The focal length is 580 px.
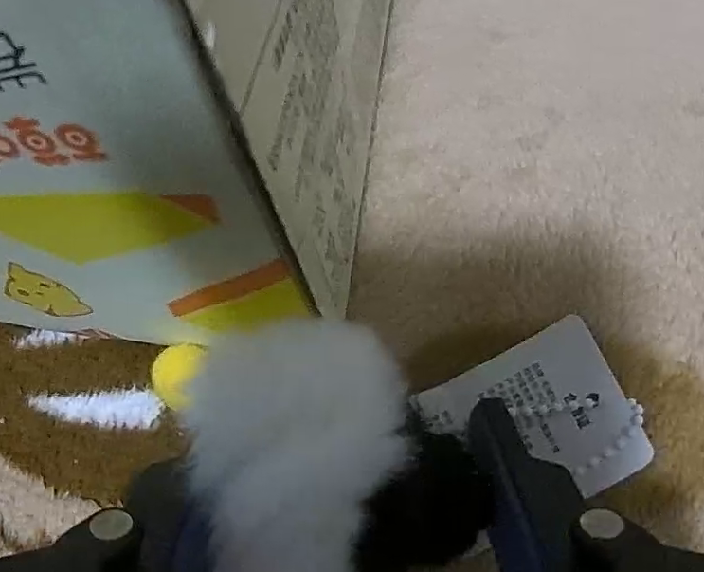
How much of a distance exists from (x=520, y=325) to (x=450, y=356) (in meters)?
0.018

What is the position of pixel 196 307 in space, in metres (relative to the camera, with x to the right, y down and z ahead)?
(-0.031, 0.004, 0.113)

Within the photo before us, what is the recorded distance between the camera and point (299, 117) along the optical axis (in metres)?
0.086

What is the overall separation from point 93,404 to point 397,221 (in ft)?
0.311

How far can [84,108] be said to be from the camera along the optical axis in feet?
0.196

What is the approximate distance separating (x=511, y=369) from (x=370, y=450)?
0.051m

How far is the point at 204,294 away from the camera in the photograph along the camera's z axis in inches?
4.17

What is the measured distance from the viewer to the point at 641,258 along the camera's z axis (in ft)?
0.447

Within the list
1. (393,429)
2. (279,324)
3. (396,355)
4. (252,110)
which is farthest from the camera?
(396,355)

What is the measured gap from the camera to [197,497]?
8.8 centimetres

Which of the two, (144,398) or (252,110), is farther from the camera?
(144,398)

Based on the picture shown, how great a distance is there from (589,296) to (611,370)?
19mm

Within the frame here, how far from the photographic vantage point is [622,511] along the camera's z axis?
112mm

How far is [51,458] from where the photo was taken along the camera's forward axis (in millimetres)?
138

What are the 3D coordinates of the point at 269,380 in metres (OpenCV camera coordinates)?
(-0.014, 0.016, 0.096)

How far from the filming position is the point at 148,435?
13.8 centimetres

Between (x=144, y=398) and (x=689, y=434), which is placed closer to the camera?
(x=689, y=434)

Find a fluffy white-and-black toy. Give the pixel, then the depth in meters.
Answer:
[319,488], 0.086 meters
